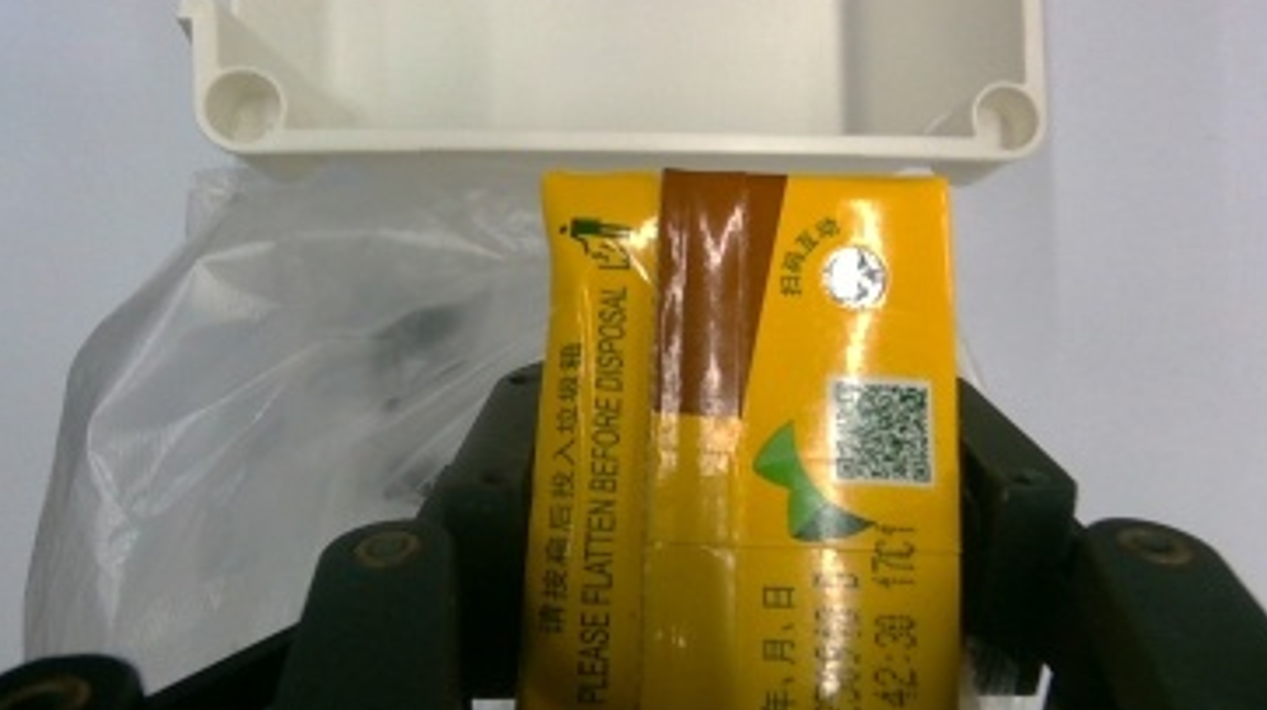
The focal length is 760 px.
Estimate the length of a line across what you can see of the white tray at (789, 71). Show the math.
Real size ≈ 19.0 cm
Edge pixels: (194, 78), (1041, 78)
Apparent size = 1041 − 194 = 847 px
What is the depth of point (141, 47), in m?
0.236
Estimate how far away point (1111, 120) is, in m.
0.269
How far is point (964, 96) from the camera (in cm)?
20.3
